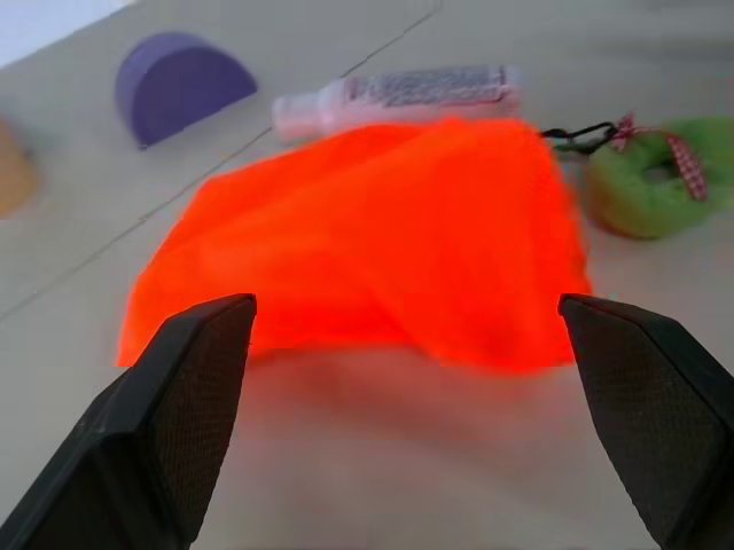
depth gap pixel (251, 185) vs pixel (142, 382):
0.161 meters
depth to the tube located at (397, 92):
0.250 meters
pixel (218, 375) distance from lens:
0.080 meters
